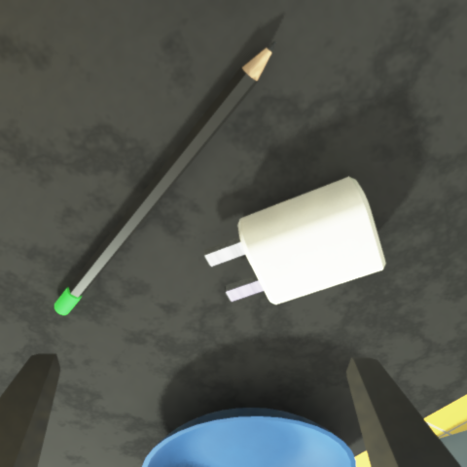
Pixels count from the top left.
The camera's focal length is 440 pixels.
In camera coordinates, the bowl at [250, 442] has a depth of 0.275 m.
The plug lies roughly 0.059 m from the fingertips.
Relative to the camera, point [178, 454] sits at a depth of 0.279 m.
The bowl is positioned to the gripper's right.
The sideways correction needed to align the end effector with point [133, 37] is 0.023 m to the left.
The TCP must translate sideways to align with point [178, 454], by 0.012 m to the left.
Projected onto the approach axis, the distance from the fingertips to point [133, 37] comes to 0.066 m.
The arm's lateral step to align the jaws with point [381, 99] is 0.062 m to the right.
